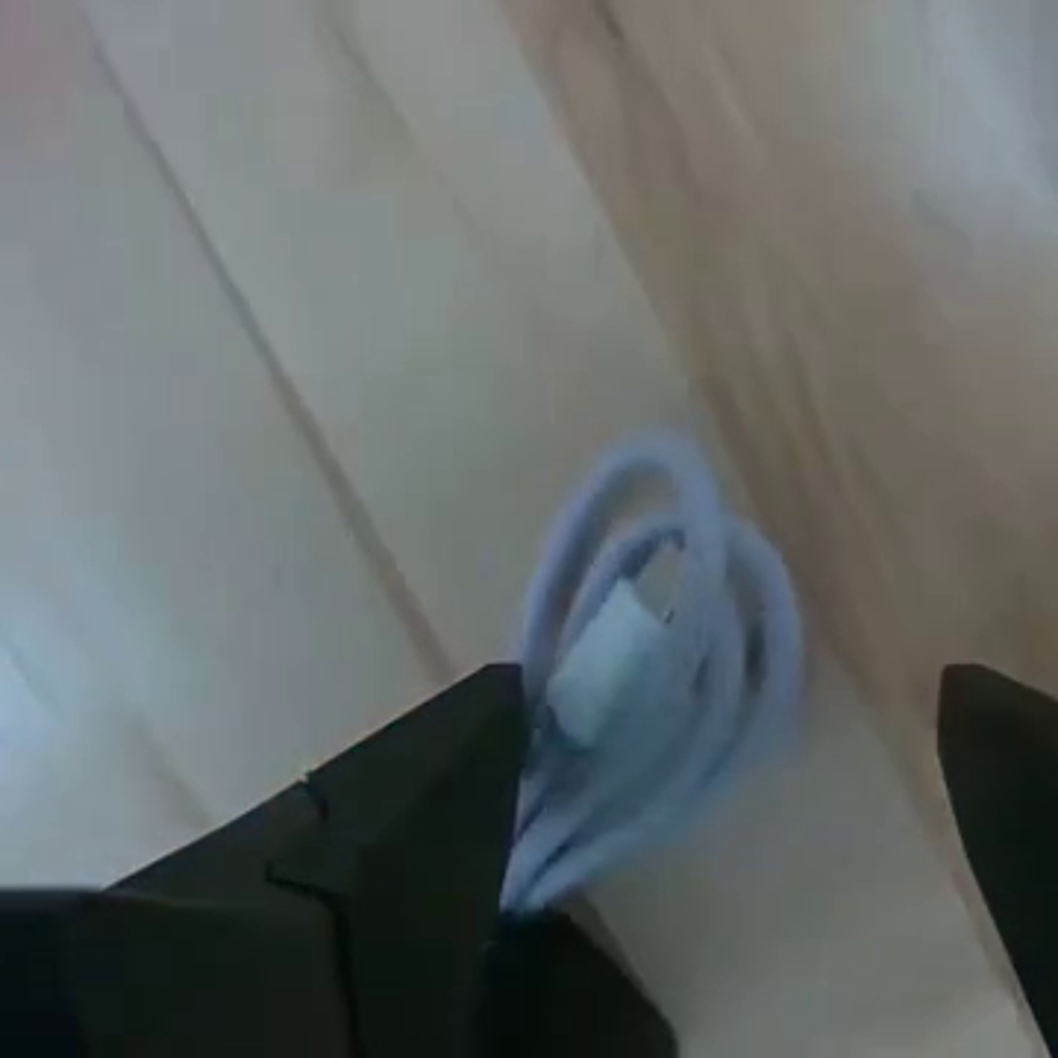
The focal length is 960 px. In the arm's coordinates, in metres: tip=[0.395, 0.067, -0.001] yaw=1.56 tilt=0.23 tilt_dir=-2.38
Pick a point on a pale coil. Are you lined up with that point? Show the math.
Pale coil: pixel (648, 662)
Spot straight below the gripper: (742, 676)
Offset right in the image ≈ -0.011 m
Offset up in the image ≈ 0.002 m
Image right, in the arm's axes = (cos(yaw), sin(yaw)) = (cos(1.56), sin(1.56)) = (0.011, 1.000)
Image up, in the arm's axes = (-sin(yaw), cos(yaw)) = (-1.000, 0.011)
Move = offset right * image right + offset up * image up = -0.011 * (0.011, 1.000) + 0.002 * (-1.000, 0.011) = (-0.002, -0.011) m
Goal = tip + move = (0.395, 0.067) + (-0.002, -0.011) = (0.393, 0.056) m
Distance to move = sqrt((-0.002)^2 + (-0.011)^2) = 0.011 m
Lined up (within 0.02 m)? 0.011 < 0.02, so yes
